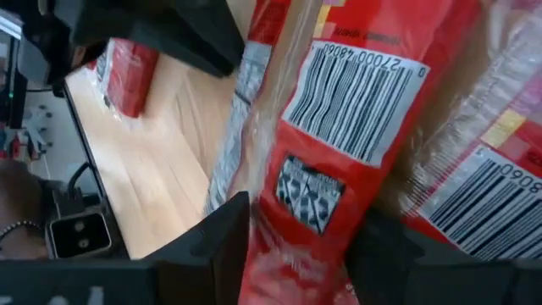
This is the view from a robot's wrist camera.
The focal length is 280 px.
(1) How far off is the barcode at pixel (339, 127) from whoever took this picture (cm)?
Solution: About 8.2 cm
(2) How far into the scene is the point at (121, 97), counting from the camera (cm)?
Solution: About 22.8 cm
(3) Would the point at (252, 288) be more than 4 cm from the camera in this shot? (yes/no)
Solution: Yes
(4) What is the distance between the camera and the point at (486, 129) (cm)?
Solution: About 7.2 cm
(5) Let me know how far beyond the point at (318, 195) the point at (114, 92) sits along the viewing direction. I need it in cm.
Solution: About 15.1 cm
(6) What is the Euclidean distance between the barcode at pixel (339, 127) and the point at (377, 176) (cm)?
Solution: About 1.8 cm
